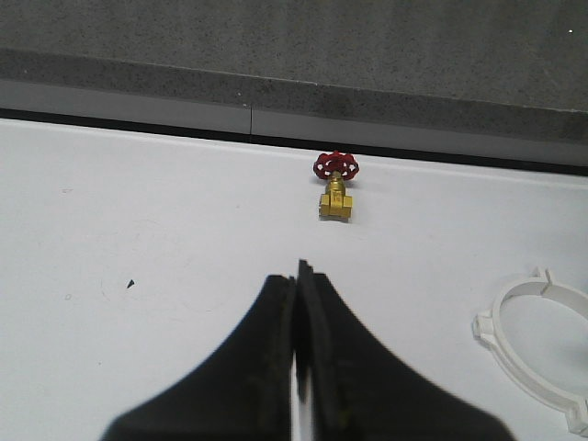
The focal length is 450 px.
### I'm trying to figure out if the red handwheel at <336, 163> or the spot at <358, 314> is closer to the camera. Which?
spot at <358, 314>

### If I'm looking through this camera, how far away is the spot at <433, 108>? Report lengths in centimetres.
51.8

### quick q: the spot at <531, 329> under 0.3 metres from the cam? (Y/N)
N.

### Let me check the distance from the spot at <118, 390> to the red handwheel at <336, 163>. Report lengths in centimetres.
30.6

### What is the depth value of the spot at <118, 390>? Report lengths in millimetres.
339

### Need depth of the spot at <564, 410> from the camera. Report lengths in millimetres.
353

